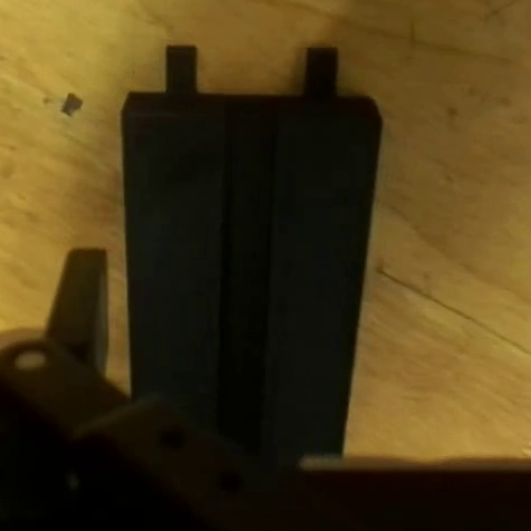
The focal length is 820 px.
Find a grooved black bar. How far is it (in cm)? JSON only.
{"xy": [248, 262], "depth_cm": 21.5}
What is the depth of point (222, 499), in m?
0.081
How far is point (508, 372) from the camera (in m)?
0.245
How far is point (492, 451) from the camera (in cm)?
25.9
